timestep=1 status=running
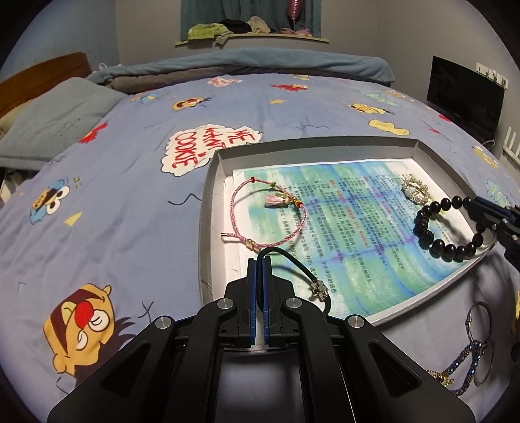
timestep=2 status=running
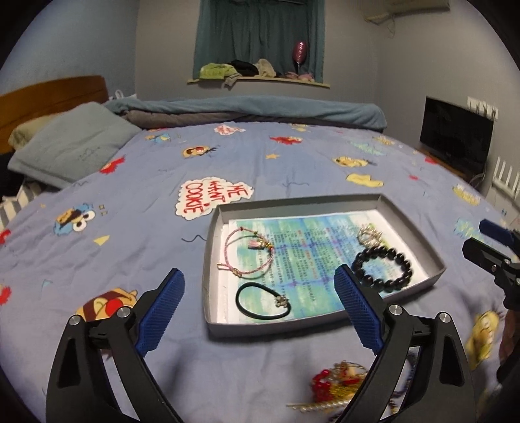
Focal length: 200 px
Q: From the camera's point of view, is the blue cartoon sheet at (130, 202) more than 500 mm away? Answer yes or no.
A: no
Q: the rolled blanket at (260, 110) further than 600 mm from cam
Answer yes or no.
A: yes
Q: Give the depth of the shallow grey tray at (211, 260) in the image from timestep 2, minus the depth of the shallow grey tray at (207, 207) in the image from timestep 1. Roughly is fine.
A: 75 mm
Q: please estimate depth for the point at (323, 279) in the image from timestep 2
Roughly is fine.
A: roughly 221 mm
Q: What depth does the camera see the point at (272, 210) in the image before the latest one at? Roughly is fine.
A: roughly 180 mm
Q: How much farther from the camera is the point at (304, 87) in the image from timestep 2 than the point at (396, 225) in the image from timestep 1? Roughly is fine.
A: 1755 mm
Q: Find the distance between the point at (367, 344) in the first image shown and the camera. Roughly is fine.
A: roughly 48 mm
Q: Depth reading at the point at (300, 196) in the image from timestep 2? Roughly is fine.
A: roughly 380 mm
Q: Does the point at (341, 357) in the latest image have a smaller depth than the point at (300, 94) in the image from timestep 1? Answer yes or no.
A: yes
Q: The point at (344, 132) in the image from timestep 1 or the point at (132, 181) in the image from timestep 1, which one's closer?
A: the point at (132, 181) in the image from timestep 1
